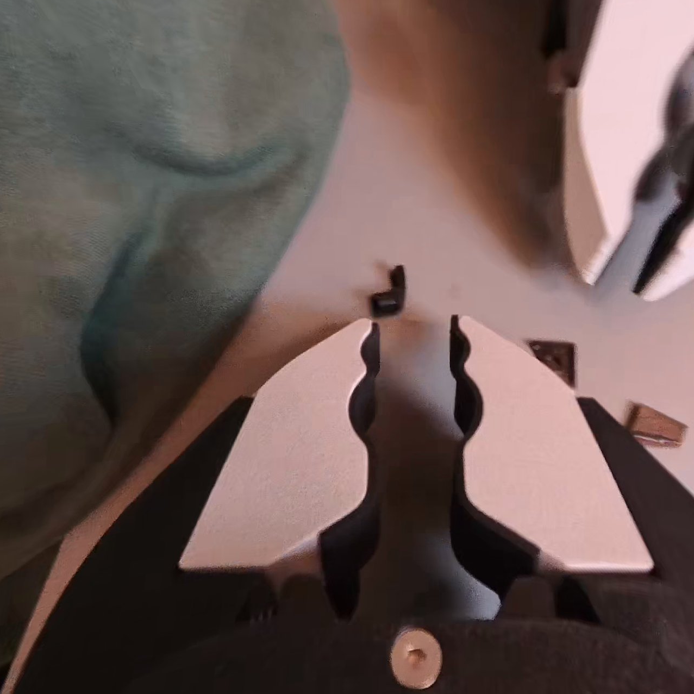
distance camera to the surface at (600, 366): 5.5 in
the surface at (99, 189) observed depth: 5.4 in
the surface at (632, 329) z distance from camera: 5.5 in
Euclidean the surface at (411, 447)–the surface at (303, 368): 2.4 in
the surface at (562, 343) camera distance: 5.6 in
